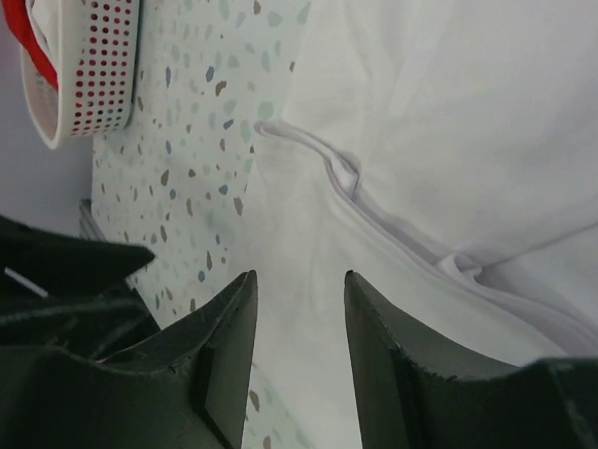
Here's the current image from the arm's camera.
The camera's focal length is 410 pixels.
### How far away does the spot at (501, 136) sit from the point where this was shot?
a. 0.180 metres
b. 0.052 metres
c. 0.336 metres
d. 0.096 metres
a.

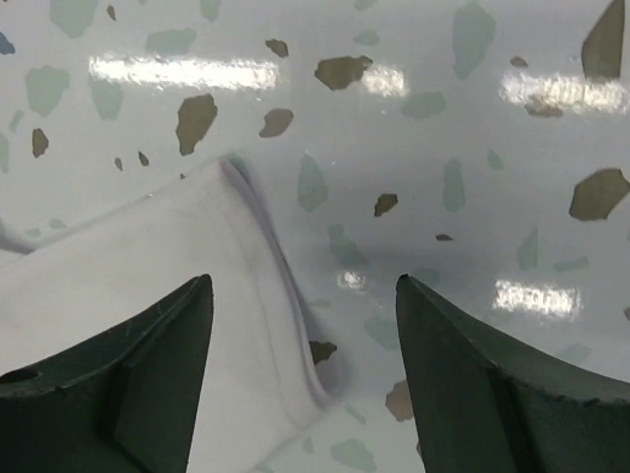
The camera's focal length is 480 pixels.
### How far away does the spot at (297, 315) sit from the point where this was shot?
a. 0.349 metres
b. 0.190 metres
b.

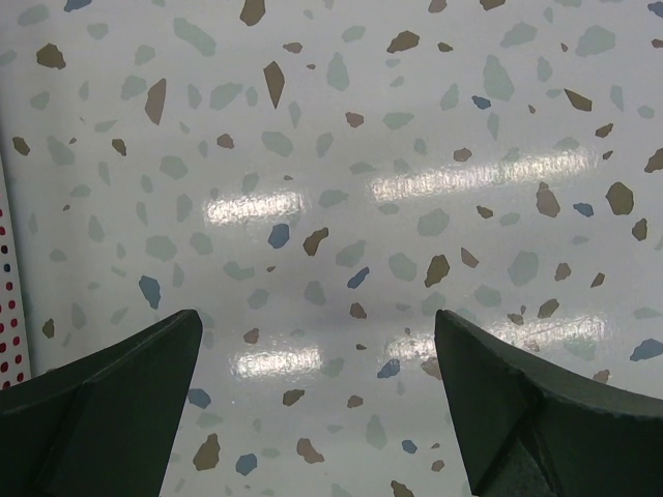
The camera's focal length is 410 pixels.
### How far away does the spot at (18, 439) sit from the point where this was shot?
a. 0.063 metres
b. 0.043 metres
a.

